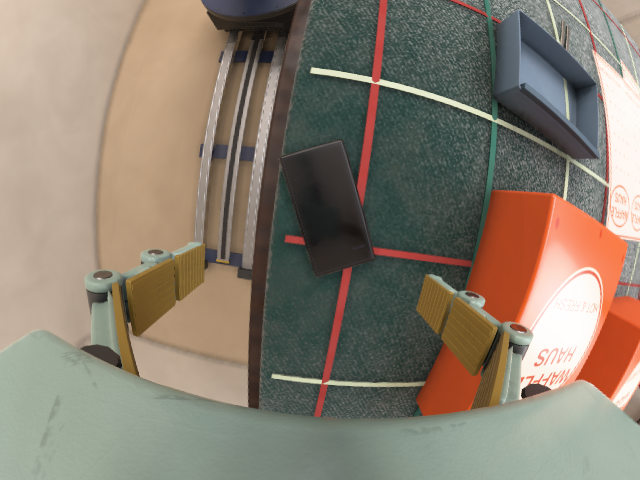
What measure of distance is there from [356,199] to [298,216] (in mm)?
70

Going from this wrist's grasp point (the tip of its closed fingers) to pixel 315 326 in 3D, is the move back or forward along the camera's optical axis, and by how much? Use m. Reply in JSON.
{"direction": "forward", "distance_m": 0.138}

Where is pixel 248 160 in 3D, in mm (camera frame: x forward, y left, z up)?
(987, 288, 320)

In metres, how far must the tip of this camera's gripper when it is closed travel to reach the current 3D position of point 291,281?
0.131

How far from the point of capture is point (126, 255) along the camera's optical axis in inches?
41.80

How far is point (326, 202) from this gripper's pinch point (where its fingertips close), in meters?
0.124

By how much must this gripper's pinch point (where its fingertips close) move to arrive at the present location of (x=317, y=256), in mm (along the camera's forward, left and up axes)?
(111, -1, 11)

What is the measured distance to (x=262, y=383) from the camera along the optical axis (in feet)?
1.166

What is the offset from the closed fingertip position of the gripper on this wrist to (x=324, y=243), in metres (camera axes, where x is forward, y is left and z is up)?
(0.108, -0.010, 0.027)

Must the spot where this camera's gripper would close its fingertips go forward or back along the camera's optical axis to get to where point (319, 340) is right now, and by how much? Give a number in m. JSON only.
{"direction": "forward", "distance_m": 0.142}

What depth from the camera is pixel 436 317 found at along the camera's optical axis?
168mm

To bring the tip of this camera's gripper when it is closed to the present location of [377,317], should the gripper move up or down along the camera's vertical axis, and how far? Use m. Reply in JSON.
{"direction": "down", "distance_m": 0.074}

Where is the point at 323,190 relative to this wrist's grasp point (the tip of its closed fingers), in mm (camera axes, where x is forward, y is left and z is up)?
(97, -8, 87)

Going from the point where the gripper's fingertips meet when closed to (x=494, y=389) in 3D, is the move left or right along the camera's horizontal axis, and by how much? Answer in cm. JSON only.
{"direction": "right", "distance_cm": 6.2}

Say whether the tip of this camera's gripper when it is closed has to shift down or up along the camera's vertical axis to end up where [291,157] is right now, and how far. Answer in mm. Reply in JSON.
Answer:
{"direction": "up", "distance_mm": 125}

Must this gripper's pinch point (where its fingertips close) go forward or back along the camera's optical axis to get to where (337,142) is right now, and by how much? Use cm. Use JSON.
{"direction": "forward", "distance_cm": 8.6}

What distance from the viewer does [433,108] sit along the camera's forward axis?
0.284 metres

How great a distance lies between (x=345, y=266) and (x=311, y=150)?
143mm

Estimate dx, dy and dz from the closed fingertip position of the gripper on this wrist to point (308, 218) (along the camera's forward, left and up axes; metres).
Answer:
(0.102, 0.009, 0.056)

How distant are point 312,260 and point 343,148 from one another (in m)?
0.137
